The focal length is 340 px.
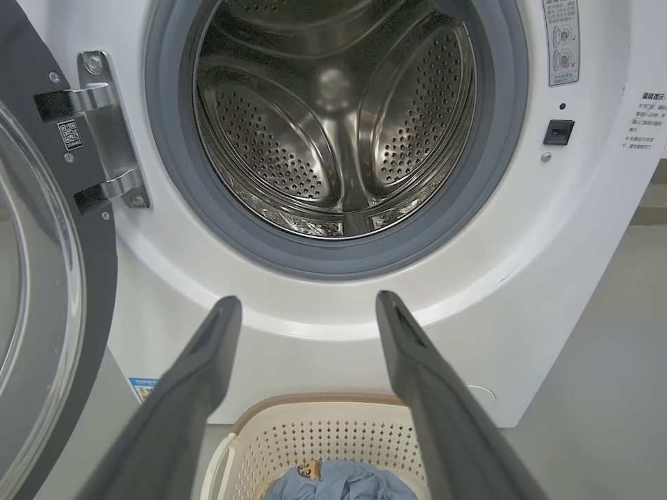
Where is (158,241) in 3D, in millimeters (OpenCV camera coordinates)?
(-177, -8, 341)

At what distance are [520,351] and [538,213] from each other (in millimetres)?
182

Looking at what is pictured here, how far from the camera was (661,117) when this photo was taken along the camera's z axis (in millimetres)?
275

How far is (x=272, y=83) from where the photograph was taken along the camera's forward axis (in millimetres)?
550

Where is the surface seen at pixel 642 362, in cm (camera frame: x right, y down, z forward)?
(57.5, 21.0, 64.6)

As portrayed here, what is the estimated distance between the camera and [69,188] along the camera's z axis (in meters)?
0.234

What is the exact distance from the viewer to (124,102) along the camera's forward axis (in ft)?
0.880

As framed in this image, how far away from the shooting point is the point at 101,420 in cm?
51.7

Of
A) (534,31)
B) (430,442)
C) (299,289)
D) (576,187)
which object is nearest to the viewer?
(430,442)

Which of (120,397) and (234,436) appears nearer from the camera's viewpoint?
(234,436)

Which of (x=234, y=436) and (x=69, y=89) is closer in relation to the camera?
(x=69, y=89)

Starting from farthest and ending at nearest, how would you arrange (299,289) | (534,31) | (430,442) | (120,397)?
(120,397)
(299,289)
(534,31)
(430,442)

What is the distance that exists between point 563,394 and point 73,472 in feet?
2.488

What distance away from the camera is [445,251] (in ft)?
1.199

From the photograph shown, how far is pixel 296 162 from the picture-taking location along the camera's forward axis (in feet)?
2.046

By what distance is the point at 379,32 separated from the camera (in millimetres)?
509

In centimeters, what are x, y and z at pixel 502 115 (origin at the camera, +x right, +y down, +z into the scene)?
(14.1, -11.2, 28.8)

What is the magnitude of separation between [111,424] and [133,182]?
0.424 m

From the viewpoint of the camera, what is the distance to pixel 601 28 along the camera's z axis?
251 millimetres

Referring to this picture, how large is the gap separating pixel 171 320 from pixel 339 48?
0.458 m

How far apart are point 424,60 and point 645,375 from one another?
0.675 meters

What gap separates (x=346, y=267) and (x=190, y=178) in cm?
18.1

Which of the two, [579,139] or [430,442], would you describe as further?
[579,139]
